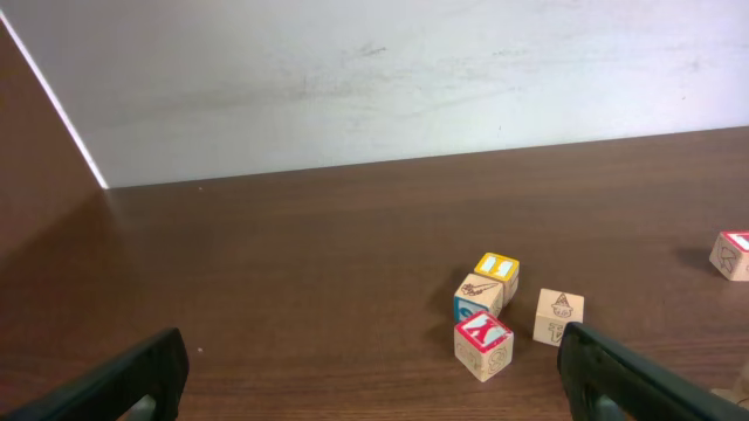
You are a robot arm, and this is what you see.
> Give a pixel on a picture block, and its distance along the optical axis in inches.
(476, 291), 11.8 inches
